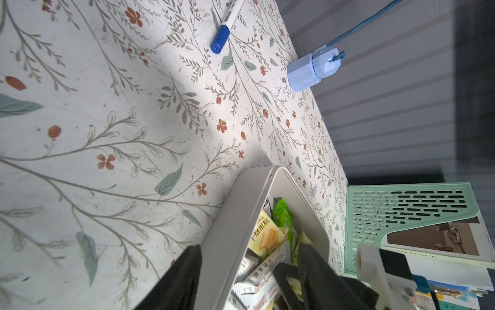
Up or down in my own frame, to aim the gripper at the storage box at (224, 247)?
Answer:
For pointing at the storage box at (224, 247), the required vertical shift in the end effector's frame is down.
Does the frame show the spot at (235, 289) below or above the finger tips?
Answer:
In the frame, the spot at (235, 289) is below the finger tips.
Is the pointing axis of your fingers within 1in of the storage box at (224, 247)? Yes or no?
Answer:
No.
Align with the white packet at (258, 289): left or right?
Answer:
To center on the white packet at (258, 289), the arm must translate right.
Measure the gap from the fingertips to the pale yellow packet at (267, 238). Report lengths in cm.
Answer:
From the fingertips, the distance to the pale yellow packet at (267, 238) comes to 12.9cm.
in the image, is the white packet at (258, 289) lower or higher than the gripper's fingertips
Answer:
In the image, the white packet at (258, 289) appears lower than the gripper's fingertips.
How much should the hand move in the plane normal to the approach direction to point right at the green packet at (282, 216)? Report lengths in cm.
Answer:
The alignment correction needed for the green packet at (282, 216) in gripper coordinates is 5.4cm to the right and 10.6cm down.
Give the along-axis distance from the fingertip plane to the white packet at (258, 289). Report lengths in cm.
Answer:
Moving straight along its axis, the tool tip reaches the level of the white packet at (258, 289) after 4.4cm.
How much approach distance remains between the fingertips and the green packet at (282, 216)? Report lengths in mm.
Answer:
The fingertips would draw level with the green packet at (282, 216) after a forward move of 130mm.
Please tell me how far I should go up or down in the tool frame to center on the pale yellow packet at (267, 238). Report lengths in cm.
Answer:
The TCP, moving up or down in the gripper's frame to center on the pale yellow packet at (267, 238), needs to go 9.4cm down.
